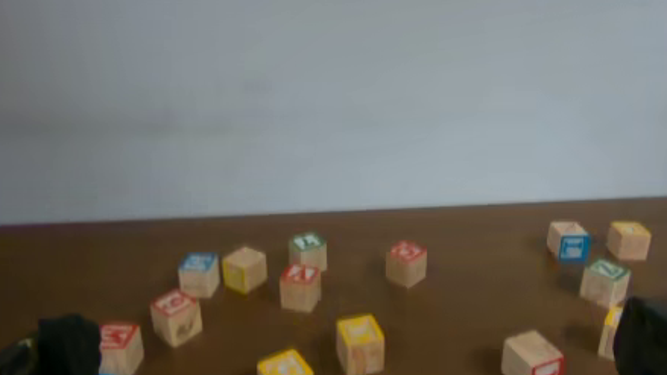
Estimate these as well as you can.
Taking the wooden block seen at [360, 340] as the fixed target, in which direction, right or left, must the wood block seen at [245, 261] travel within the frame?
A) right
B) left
A)
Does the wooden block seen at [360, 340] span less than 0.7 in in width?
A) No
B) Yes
A)
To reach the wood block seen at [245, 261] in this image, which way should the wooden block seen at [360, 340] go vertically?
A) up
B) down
A)
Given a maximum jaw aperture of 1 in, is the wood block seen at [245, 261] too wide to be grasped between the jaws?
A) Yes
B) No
A)
